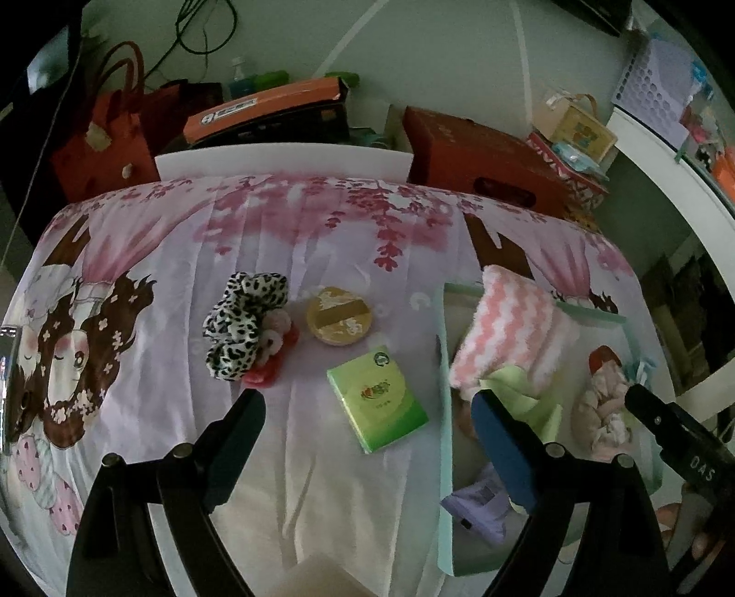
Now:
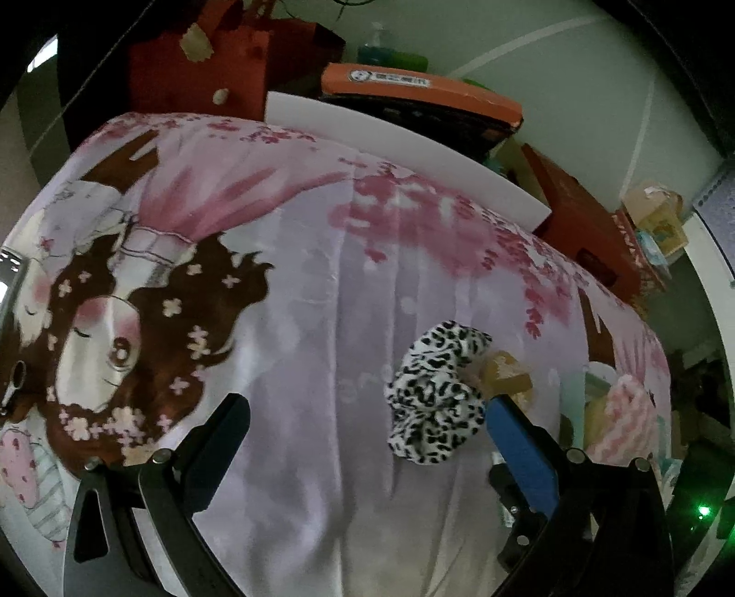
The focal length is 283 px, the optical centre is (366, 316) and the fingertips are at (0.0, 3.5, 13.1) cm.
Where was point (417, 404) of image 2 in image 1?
[210, 334]
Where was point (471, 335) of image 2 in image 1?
[254, 276]
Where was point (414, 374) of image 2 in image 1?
[210, 315]
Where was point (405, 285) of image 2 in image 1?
[245, 263]
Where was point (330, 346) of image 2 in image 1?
[186, 319]
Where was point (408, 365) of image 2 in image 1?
[210, 311]
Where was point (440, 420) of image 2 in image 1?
[223, 341]
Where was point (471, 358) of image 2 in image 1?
[254, 293]
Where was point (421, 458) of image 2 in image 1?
[216, 372]
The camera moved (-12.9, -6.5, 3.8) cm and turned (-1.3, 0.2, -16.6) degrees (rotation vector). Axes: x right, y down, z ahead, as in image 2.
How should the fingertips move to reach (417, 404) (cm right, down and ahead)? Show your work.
Match in image 1: (210, 334)
Lens distortion: too large to triangulate
Estimated depth ~ 12.9 cm
Right of the camera ~ 2.4 cm
Down from the camera ~ 4.2 cm
Offset = (right, down, depth) - fingertips = (2.4, 4.2, 12.9) - (0.0, 3.5, 13.1) = (2.4, 0.7, -0.2) cm
Between the fingers? maybe
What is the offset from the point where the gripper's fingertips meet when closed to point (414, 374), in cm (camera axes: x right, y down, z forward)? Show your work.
Match in image 1: (210, 315)
Lens distortion: too large to triangulate
Estimated depth ~ 13.8 cm
Right of the camera = (x - centre x) * depth / focal length = (414 - 366) * 13.8 / 283 = 2.3 cm
Down from the camera = (y - centre y) * depth / focal length = (374 - 316) * 13.8 / 283 = 2.8 cm
Offset = (right, down, depth) - fingertips = (2.3, 2.8, 13.8) - (0.0, 3.5, 13.1) = (2.3, -0.7, 0.7) cm
Between the fingers? maybe
